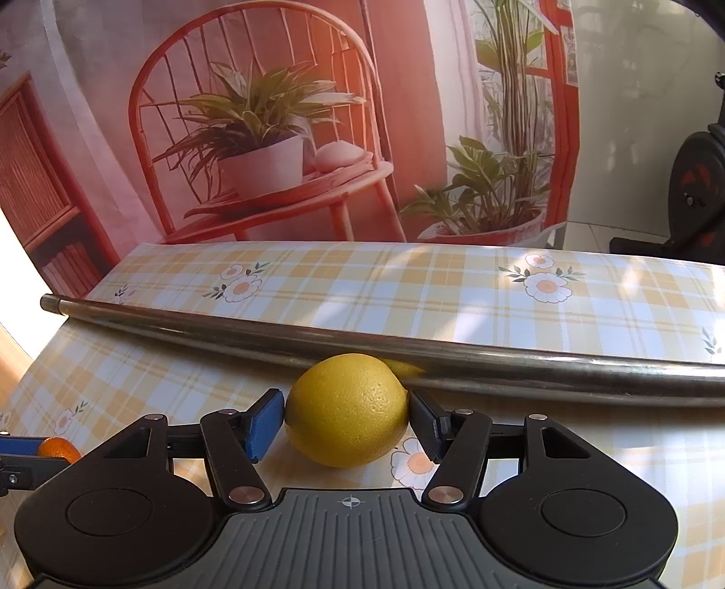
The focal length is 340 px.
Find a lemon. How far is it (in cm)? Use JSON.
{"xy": [345, 412], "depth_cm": 11.9}
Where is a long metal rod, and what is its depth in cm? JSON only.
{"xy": [436, 364], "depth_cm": 17.0}
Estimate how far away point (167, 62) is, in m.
0.337
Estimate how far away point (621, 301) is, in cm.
19.5
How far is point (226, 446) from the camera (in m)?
0.074
